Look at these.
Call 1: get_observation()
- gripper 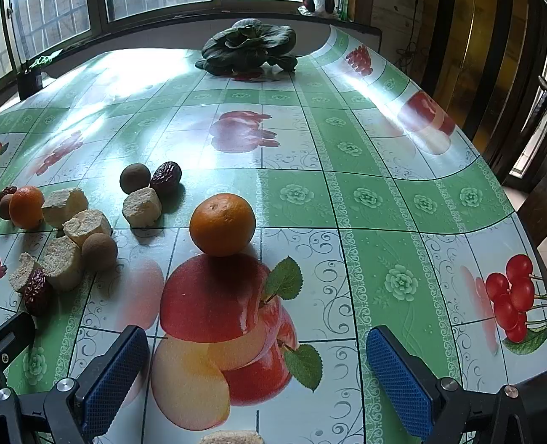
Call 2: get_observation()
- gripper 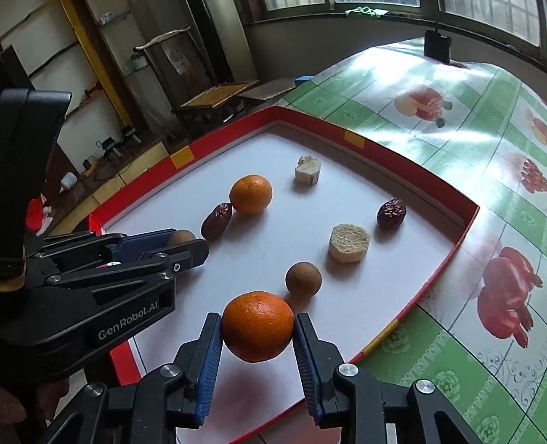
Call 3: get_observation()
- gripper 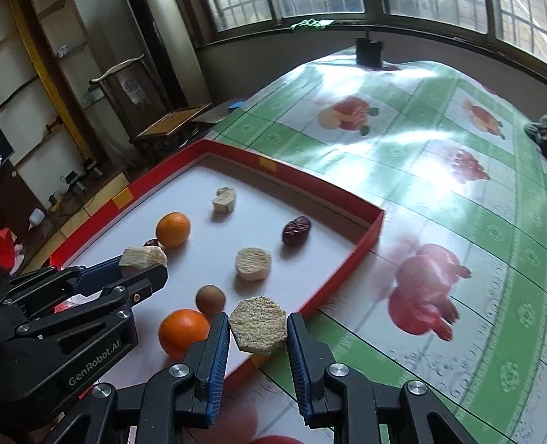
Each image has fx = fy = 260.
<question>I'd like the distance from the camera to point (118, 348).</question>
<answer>Around 9.0cm</answer>
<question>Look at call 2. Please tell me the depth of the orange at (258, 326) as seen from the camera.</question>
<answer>Around 10.2cm</answer>
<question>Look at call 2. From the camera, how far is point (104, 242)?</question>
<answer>Around 14.7cm</answer>
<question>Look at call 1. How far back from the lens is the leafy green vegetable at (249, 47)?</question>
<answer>Around 36.2cm</answer>
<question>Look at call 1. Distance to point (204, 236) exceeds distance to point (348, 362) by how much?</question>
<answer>Around 2.0cm</answer>
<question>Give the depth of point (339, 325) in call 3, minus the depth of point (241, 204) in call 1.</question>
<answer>3.7cm</answer>
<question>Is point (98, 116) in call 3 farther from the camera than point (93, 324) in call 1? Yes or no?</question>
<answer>Yes</answer>
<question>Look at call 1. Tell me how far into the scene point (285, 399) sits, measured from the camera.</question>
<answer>Around 9.1cm</answer>
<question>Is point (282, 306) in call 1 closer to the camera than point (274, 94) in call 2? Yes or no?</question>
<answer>Yes</answer>
